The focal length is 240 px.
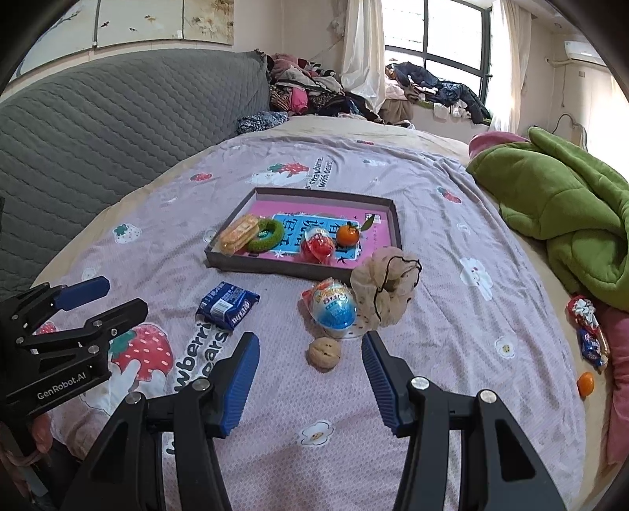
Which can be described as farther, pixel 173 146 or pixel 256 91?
pixel 256 91

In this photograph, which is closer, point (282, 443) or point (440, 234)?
point (282, 443)

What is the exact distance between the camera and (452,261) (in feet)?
1.23

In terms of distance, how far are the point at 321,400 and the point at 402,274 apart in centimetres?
17.1

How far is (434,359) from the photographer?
0.802ft

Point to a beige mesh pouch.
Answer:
[387,291]

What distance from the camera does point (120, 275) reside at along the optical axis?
340 mm

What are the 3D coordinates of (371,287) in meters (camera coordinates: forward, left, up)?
(0.266, -0.066, -0.014)

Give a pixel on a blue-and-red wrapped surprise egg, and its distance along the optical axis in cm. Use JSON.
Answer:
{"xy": [334, 308], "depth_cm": 25.1}

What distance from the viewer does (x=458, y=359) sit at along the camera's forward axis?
0.779 feet

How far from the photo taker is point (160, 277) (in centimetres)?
34.0

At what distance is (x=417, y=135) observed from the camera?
1.18m

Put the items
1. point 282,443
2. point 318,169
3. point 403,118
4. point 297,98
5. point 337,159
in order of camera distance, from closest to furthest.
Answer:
point 282,443, point 318,169, point 337,159, point 297,98, point 403,118

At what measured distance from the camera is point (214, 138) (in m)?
1.01

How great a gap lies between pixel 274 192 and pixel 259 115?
1.08m

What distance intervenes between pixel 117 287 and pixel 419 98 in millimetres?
2956

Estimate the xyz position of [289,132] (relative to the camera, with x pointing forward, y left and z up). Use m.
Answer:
(1.060, 0.113, 0.716)

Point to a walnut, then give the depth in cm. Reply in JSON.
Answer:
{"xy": [324, 352], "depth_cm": 23.6}

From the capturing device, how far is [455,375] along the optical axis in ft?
0.73

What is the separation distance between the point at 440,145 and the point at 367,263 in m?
1.19
